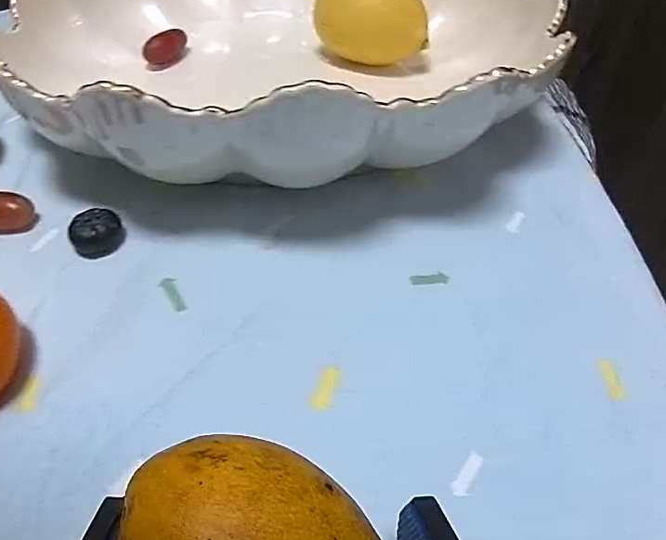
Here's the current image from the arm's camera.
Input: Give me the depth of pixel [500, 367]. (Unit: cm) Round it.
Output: Around 18 centimetres
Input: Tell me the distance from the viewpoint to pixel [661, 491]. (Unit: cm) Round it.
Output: Around 15 centimetres
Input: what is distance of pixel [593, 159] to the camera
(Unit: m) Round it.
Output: Around 0.29 metres
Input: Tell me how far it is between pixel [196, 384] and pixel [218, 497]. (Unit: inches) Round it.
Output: Around 3 inches
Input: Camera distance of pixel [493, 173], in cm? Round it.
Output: Around 25 centimetres
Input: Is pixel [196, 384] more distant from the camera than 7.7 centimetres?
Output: Yes
